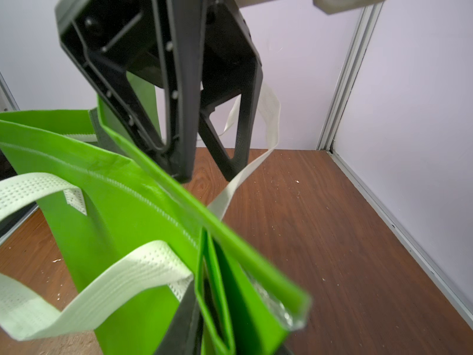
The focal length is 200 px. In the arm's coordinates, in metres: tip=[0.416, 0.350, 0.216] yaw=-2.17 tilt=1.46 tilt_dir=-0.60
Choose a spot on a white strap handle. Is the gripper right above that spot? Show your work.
White strap handle: at (152, 266)
Going straight down, the gripper lands at: (210, 291)
Gap right in the image ≈ -0.029 m
Gap up in the image ≈ 0.008 m
Image right, in the arm's axes = (cos(yaw), sin(yaw)) = (cos(-2.17), sin(-2.17)) = (-0.564, -0.826)
Image up, in the arm's axes = (-sin(yaw), cos(yaw)) = (0.826, -0.564)
Move = gap right · image right + gap up · image up = -0.029 · (-0.564, -0.826) + 0.008 · (0.826, -0.564) = (0.023, 0.019) m
Target = tip + move = (0.416, 0.350) + (0.023, 0.019) = (0.439, 0.369) m
Distance to move = √(0.023² + 0.019²) = 0.030 m
Lined up (within 0.02 m)? 0.030 ≥ 0.02, so no
